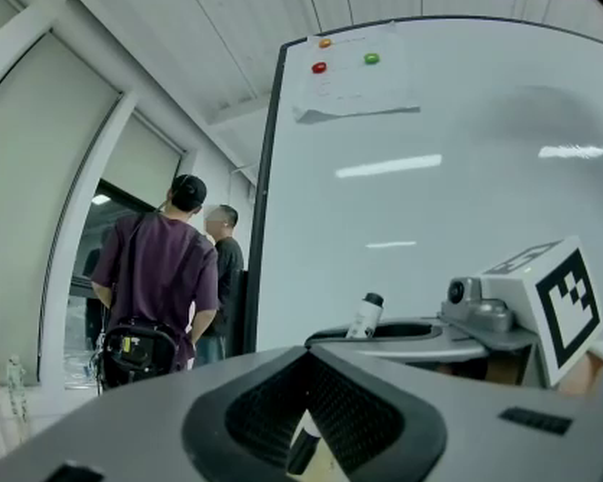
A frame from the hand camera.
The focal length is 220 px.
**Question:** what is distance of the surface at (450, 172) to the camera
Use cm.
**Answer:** roughly 23 centimeters

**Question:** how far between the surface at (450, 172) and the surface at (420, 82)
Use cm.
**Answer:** roughly 18 centimeters

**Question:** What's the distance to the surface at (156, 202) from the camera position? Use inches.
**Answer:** roughly 69 inches

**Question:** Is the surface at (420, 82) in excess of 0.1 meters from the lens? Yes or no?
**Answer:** yes

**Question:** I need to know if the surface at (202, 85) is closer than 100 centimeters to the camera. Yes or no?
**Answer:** no

